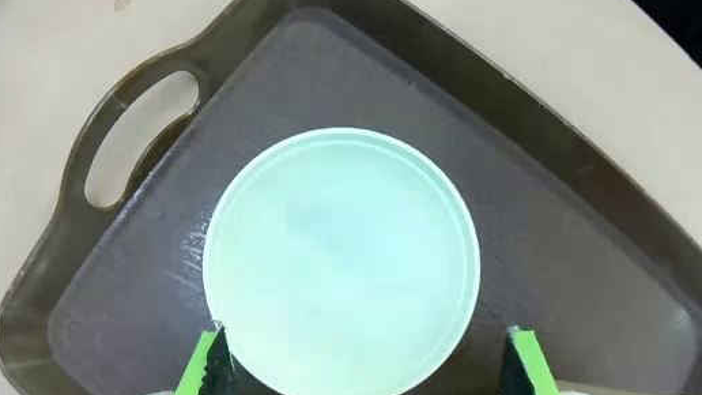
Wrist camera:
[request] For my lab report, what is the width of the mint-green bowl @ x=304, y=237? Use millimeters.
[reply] Approximately 112mm
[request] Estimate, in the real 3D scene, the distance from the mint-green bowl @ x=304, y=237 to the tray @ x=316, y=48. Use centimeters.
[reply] Approximately 11.1cm
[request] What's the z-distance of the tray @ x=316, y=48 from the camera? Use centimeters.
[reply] Approximately 26.4cm
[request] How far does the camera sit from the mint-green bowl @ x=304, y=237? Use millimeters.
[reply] Approximately 217mm
